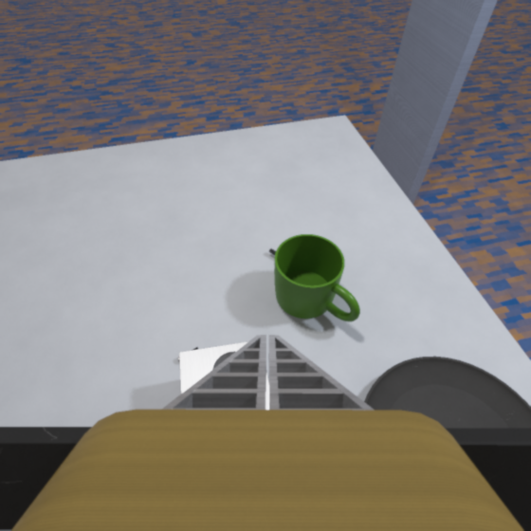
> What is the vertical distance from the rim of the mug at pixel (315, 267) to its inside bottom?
59 mm
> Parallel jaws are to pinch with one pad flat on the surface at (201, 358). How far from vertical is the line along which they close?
0°
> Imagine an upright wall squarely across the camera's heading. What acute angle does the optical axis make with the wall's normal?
51°
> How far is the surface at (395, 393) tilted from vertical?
68°
